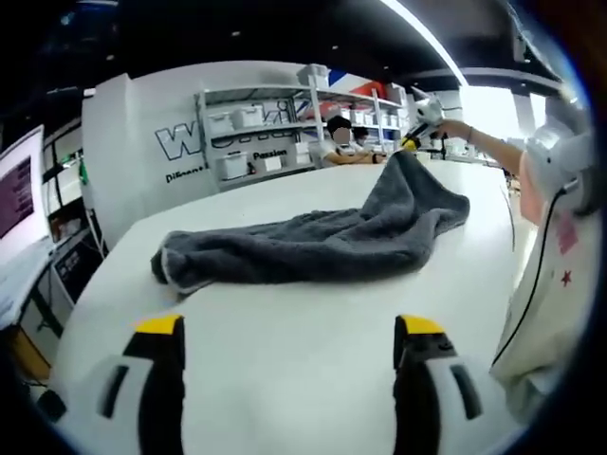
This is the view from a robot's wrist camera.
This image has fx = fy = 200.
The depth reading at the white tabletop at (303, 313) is 19 cm.
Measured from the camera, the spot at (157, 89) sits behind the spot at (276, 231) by 138 cm.
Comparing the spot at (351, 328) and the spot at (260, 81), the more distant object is the spot at (260, 81).
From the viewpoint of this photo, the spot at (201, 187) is 223 cm away.
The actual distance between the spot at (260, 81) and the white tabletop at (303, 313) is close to 343 cm.
